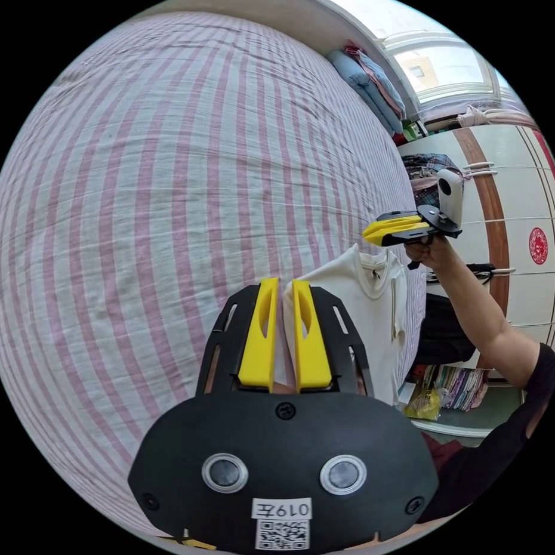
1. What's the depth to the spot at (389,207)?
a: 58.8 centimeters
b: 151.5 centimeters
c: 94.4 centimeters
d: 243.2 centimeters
a
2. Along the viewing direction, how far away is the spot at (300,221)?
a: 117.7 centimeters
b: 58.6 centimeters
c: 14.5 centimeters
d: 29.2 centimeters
d
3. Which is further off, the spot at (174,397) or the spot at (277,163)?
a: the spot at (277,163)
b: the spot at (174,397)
a
